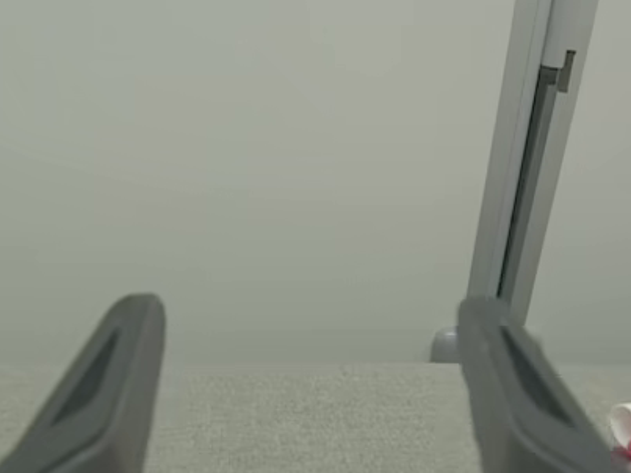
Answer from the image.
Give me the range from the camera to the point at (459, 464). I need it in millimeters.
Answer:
Around 334 mm
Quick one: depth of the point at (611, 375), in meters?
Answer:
Around 0.433 m
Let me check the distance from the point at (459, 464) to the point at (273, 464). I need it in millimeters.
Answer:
Around 82 mm
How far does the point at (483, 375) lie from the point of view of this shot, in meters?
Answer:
Around 0.091 m
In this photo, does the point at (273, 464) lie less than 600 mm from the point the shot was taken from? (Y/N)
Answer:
Y
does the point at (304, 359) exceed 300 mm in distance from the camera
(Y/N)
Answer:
Y
